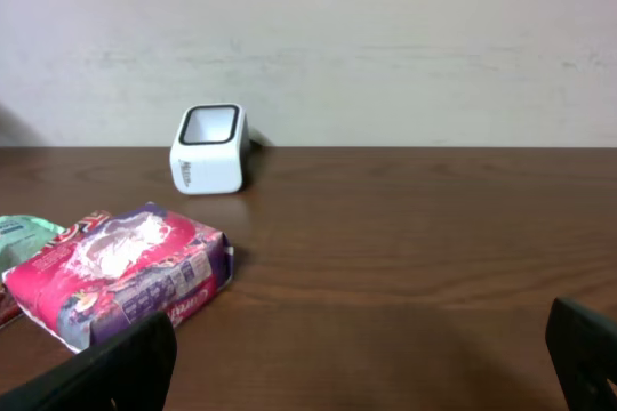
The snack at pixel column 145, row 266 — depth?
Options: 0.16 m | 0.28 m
0.28 m
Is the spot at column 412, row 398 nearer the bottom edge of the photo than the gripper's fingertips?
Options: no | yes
yes
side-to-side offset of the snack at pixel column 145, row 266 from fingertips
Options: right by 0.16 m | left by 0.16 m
left by 0.16 m
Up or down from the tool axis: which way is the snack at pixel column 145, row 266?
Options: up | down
down
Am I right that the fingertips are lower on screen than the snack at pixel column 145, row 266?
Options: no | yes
yes
